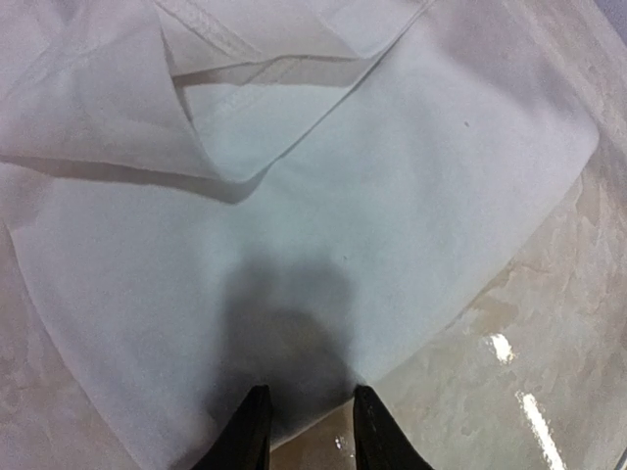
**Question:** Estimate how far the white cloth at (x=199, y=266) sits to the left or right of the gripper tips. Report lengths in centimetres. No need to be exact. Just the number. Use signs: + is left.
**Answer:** 3

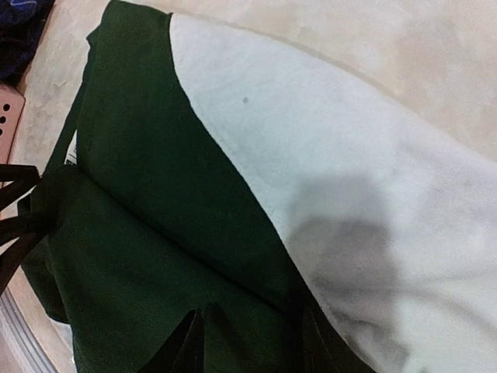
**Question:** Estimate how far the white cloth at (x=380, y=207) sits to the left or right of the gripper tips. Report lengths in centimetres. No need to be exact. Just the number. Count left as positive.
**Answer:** -4

